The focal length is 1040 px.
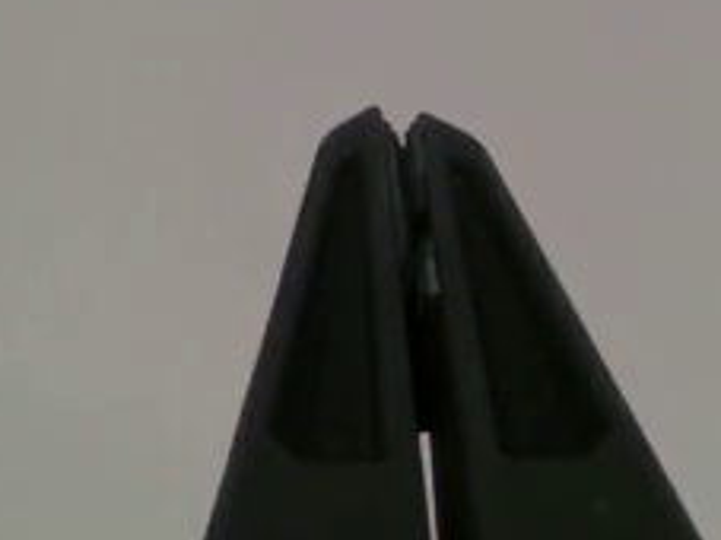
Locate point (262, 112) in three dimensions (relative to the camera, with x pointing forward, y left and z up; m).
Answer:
(0.426, 0.042, 0.065)

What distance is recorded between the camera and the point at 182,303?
36.1cm

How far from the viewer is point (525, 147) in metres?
0.42

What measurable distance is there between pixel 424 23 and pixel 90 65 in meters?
0.15

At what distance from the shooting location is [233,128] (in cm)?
42.0

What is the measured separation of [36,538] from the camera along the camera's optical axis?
30.5 cm

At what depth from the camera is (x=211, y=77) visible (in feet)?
1.45

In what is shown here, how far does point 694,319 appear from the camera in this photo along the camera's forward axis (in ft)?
1.21

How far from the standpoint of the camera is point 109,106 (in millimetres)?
426

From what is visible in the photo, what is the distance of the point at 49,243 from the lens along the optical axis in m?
0.38

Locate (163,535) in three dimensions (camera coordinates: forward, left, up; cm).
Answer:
(30.7, 5.8, -7.6)

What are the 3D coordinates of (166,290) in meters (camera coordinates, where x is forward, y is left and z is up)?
(0.364, 0.068, -0.007)

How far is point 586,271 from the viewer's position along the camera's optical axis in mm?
379

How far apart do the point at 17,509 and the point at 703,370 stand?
222 millimetres
